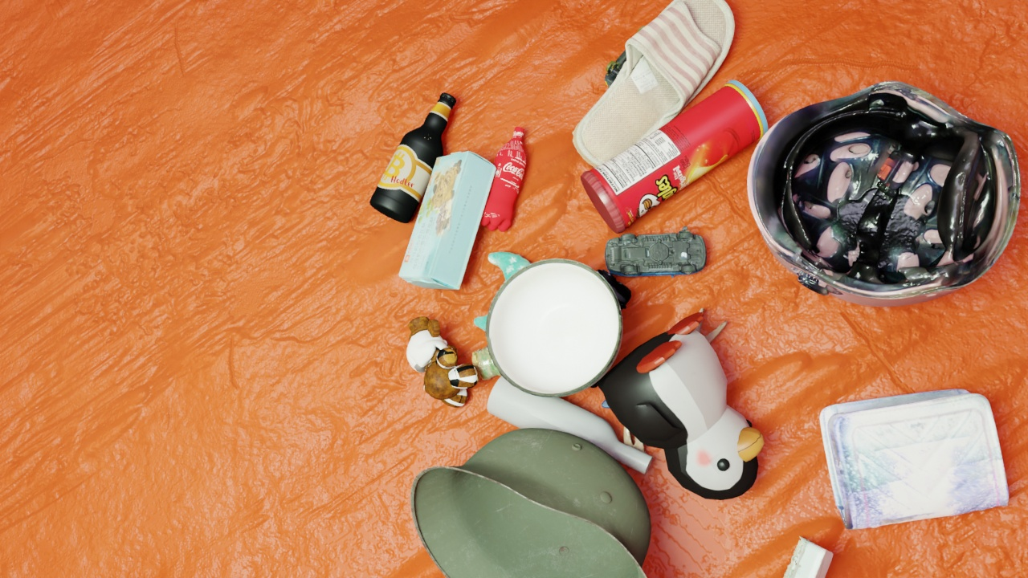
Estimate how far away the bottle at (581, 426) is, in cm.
84.8
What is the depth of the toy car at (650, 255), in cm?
88.9
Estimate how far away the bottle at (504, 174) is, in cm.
95.8
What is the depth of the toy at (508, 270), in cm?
92.5
